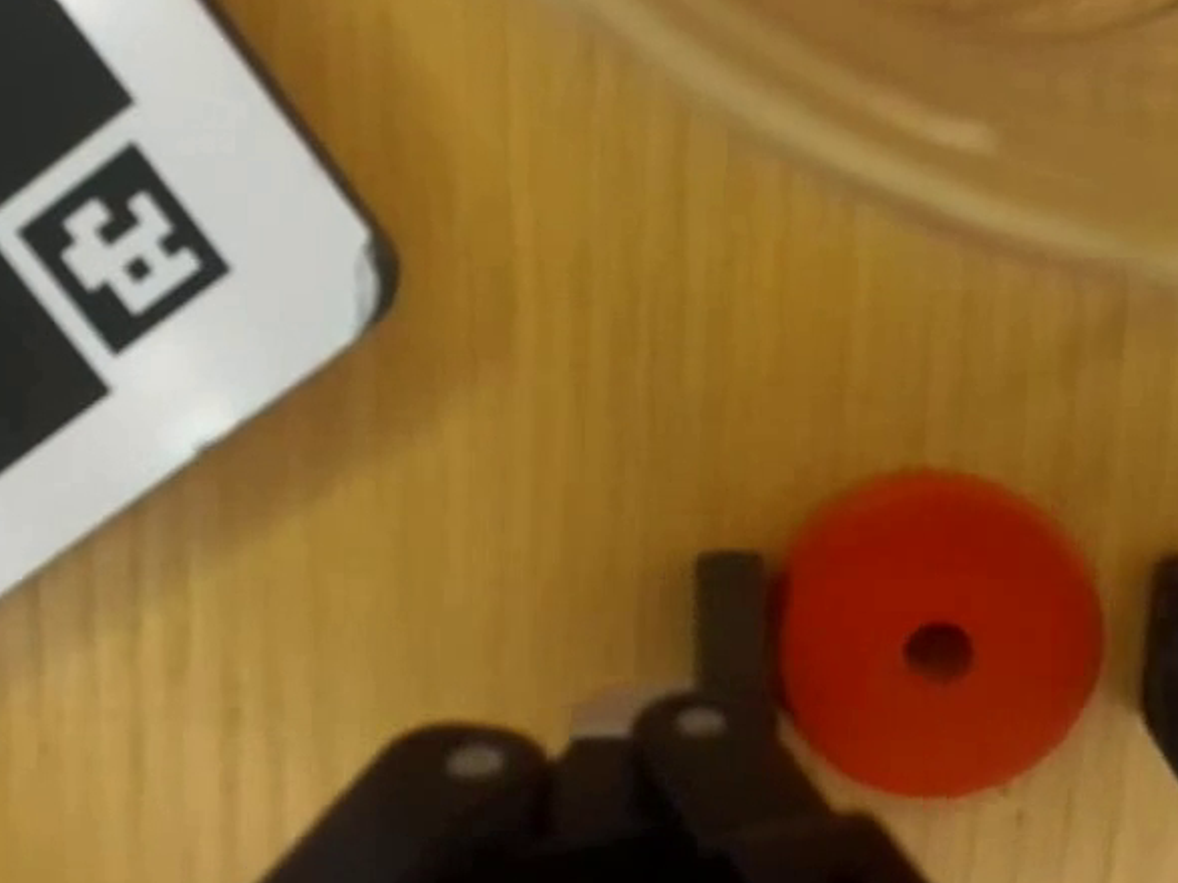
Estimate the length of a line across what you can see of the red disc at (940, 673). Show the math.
Real span ~ 3.7 cm
Opposite edges: (940, 469), (940, 797)
Span in pixels = 797 - 469 = 328 px
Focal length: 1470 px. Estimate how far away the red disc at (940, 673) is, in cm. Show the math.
Distance = focal length * real span / span in pixels = 1470 * 3.7 / 328 = 16.6 cm
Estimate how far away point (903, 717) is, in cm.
16.2
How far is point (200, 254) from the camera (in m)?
0.141
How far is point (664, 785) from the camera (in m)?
0.116
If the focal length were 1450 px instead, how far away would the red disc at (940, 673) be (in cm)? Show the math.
Distance = focal length * real span / span in pixels = 1450 * 3.7 / 328 = 16.4 cm
